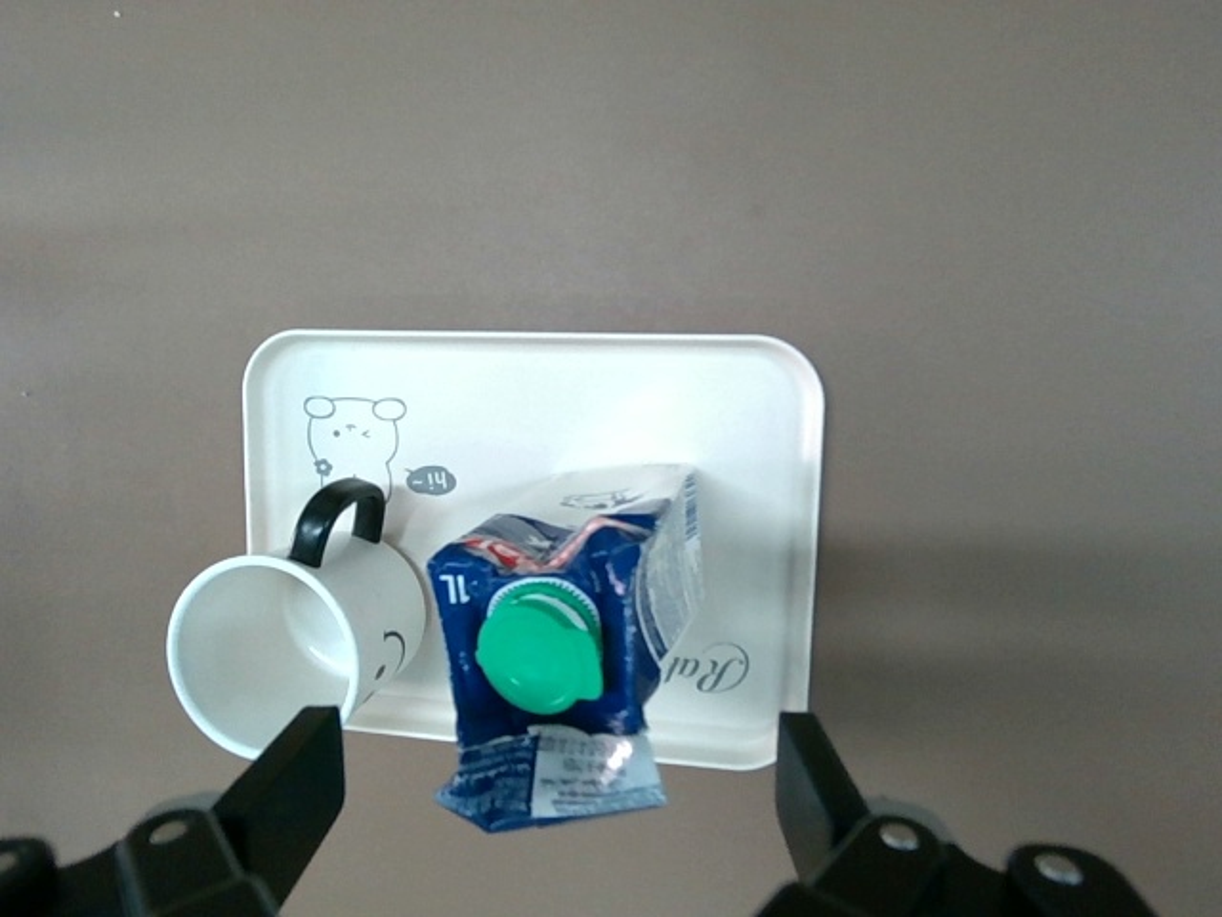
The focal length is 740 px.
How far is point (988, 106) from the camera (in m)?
0.338
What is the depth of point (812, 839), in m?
0.121
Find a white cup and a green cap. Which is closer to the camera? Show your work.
White cup: pixel (273, 639), depth ≈ 38.5 cm
Green cap: pixel (541, 640), depth ≈ 18.1 cm
Depths: 18.1 < 38.5
Answer: green cap
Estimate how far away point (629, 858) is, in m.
0.401
